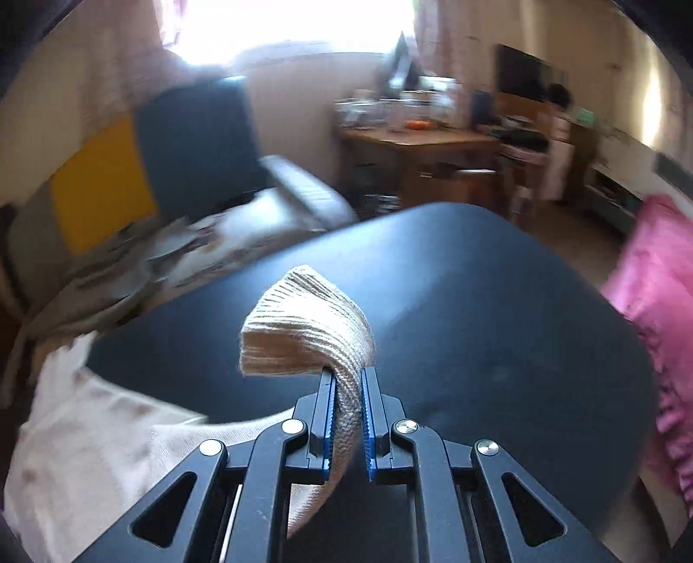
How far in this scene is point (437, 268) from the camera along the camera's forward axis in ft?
1.124

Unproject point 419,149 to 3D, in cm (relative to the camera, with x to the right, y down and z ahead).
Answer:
(24.1, -49.5, 73.9)

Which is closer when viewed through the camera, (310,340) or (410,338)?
(310,340)

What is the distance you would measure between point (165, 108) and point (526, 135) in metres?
1.613

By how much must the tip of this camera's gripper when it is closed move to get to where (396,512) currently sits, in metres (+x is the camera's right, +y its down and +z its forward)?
(0.040, 0.128, 0.030)

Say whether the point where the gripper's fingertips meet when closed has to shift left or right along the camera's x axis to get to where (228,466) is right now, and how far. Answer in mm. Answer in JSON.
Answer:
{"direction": "left", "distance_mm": 34}

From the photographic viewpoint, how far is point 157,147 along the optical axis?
568 mm

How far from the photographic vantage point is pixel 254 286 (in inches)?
13.91

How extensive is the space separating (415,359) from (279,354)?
6.60 inches

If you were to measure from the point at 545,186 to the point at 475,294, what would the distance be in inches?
63.41

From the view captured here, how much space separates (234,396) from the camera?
24.4 cm

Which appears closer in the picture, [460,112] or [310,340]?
[310,340]

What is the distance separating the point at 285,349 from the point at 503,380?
219 mm

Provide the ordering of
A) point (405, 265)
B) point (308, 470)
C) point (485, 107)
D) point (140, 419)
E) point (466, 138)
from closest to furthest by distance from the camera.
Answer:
point (308, 470)
point (140, 419)
point (405, 265)
point (466, 138)
point (485, 107)

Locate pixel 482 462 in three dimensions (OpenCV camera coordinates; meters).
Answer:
(0.038, 0.043, 0.056)

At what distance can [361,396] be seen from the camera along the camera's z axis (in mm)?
112

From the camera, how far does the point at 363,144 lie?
1093 mm

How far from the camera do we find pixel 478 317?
0.281 meters

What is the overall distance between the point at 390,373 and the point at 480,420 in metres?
0.099

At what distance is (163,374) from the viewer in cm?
26.4

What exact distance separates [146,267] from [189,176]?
333 mm

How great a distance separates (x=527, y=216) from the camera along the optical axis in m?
1.172

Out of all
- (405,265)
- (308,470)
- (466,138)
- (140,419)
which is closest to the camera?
(308,470)

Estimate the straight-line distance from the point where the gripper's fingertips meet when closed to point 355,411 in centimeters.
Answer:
2.2

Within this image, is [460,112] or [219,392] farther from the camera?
[460,112]

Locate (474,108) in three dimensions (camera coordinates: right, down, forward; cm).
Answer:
(73.3, -110.2, 108.4)

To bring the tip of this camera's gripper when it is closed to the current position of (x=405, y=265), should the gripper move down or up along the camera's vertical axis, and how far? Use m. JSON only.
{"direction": "up", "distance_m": 0.087}
